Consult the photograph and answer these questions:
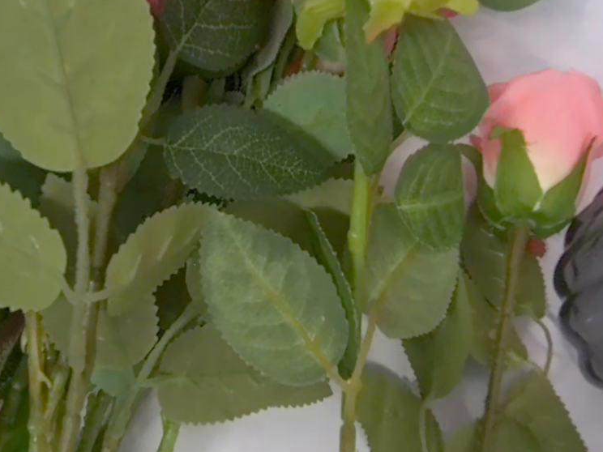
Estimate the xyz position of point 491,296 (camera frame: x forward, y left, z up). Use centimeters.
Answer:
(20.8, -7.3, -2.5)

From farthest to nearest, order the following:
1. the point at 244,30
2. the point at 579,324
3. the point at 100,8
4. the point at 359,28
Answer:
1. the point at 579,324
2. the point at 244,30
3. the point at 359,28
4. the point at 100,8

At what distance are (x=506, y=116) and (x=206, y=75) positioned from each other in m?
0.111

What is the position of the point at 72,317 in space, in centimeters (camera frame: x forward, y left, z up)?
(13.9, 5.9, -2.2)

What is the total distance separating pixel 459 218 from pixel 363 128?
1.76 inches

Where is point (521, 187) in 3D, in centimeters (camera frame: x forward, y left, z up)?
(20.3, -8.1, 1.3)

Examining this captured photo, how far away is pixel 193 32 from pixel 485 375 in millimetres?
155

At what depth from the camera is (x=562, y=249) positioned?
23.1cm

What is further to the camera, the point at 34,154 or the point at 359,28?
the point at 359,28

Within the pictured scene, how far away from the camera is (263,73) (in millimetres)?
182

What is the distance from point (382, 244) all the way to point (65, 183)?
3.54 inches

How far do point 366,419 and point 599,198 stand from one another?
119mm

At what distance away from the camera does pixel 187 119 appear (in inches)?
6.21

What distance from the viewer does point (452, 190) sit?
17.2 cm

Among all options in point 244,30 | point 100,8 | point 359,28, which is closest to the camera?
point 100,8

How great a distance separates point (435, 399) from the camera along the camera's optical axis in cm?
19.2

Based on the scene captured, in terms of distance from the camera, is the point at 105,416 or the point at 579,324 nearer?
the point at 105,416

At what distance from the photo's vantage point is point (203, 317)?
0.172m

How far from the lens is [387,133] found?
160 millimetres

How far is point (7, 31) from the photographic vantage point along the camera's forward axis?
12.5cm

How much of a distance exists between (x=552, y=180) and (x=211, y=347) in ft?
0.441

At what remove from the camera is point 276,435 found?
0.203 meters

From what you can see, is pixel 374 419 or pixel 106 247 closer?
pixel 106 247
